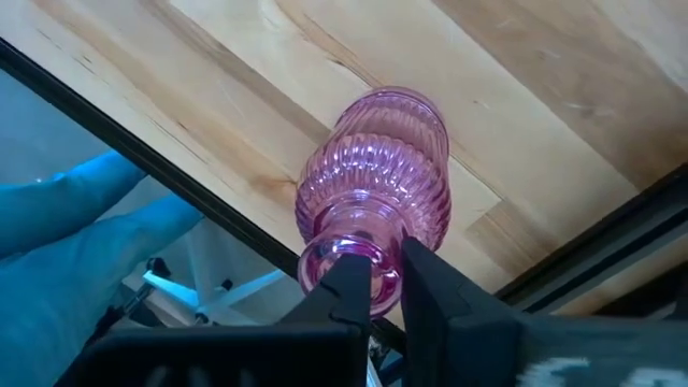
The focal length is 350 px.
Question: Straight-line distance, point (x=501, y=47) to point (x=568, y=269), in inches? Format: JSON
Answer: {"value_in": 5.3}

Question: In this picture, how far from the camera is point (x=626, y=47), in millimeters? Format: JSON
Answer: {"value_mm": 165}

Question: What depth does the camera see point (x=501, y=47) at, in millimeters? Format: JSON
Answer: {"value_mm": 175}

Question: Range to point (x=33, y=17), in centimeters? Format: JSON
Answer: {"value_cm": 21.3}

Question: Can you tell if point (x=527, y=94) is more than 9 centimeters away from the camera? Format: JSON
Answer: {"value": true}

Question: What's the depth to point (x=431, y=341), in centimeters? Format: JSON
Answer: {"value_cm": 7.4}

